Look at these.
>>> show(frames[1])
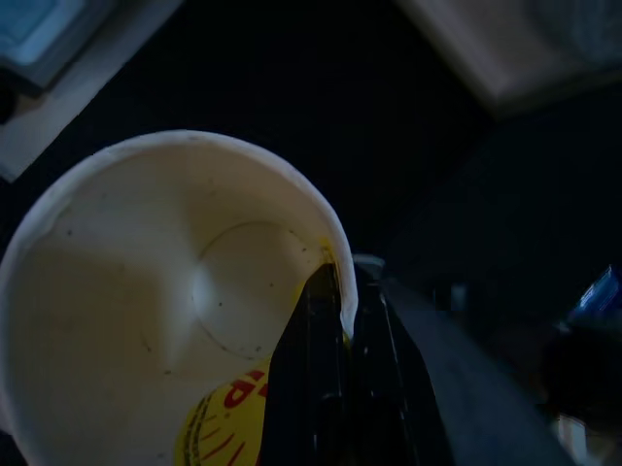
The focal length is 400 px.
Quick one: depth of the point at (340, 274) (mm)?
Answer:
83 millimetres
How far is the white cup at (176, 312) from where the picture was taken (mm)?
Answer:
144 millimetres
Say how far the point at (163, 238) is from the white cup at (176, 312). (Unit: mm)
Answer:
30 millimetres
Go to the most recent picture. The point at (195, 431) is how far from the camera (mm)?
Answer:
110 millimetres
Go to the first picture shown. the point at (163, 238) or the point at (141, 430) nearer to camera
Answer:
the point at (141, 430)
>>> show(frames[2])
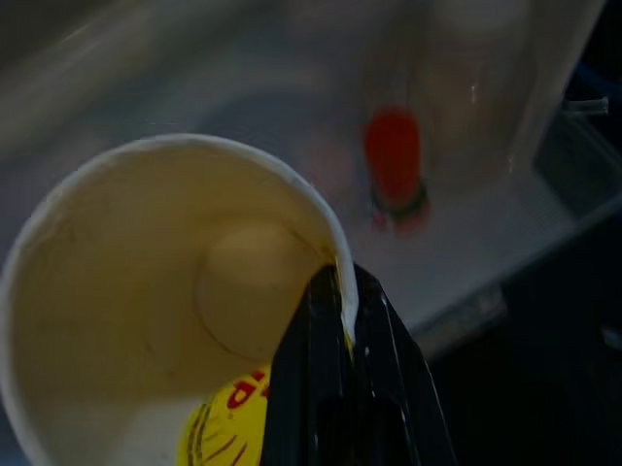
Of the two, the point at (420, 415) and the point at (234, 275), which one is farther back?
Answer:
the point at (234, 275)
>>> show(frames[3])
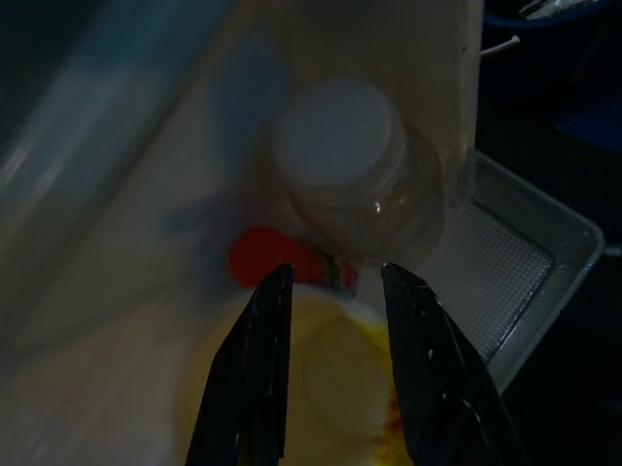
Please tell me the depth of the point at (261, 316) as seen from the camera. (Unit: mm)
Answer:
85 millimetres
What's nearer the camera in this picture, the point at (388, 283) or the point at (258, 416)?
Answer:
the point at (258, 416)
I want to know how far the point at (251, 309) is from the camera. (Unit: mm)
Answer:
87 millimetres
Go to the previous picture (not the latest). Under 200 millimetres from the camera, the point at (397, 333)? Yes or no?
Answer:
yes
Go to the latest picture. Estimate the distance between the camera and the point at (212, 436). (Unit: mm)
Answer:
63 millimetres
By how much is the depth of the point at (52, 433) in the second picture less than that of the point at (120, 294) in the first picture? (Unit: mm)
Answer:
40 millimetres
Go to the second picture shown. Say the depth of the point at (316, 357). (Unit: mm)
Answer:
70 millimetres
